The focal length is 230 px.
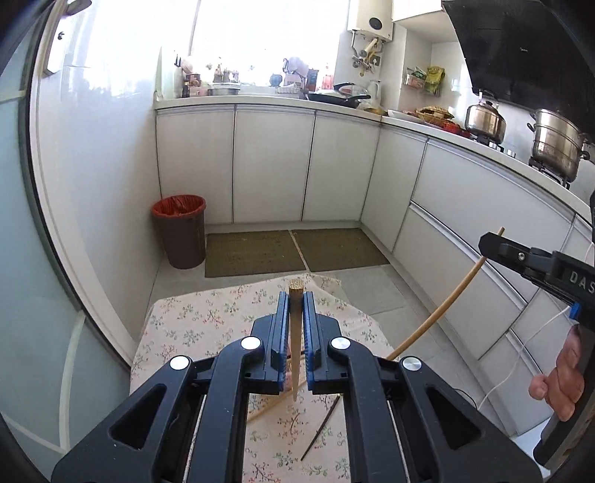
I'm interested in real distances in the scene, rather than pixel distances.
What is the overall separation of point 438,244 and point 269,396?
2.843ft

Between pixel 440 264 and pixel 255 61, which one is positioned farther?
pixel 255 61

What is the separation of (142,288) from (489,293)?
4.375ft

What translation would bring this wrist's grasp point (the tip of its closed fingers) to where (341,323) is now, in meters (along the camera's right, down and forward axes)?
(0.114, 0.174, 0.435)

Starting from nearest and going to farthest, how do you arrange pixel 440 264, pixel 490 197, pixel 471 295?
pixel 490 197 < pixel 471 295 < pixel 440 264

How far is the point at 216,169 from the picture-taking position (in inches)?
42.20

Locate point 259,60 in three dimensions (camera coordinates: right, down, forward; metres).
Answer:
(-0.276, -1.324, 1.260)

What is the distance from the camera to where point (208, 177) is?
108.1 cm

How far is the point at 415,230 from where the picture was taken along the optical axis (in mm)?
990

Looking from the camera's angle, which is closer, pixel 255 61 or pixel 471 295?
pixel 471 295

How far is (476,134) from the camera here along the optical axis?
0.755 meters

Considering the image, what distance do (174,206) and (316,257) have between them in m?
0.798

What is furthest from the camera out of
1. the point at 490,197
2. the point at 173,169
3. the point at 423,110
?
the point at 423,110

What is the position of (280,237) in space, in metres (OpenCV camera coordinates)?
(-0.102, -0.034, 1.352)

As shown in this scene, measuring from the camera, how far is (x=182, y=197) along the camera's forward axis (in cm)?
103.8

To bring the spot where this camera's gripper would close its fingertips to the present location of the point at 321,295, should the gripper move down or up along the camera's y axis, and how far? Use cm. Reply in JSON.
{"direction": "down", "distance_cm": 11.1}

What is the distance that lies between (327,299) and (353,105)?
111.6cm

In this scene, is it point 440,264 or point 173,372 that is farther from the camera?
point 440,264

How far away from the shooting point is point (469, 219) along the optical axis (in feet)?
2.252

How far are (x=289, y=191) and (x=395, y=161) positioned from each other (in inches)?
23.68

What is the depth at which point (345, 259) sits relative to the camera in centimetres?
124.6

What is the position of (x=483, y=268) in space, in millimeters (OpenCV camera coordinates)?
(673, 93, 622)

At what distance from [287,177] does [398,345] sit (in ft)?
3.208

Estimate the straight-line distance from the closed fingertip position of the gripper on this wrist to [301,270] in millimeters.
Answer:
1005

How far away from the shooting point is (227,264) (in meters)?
1.100

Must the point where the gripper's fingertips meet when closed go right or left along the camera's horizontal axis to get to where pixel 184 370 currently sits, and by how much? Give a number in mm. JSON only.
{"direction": "left", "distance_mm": 37}

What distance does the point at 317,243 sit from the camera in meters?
1.348
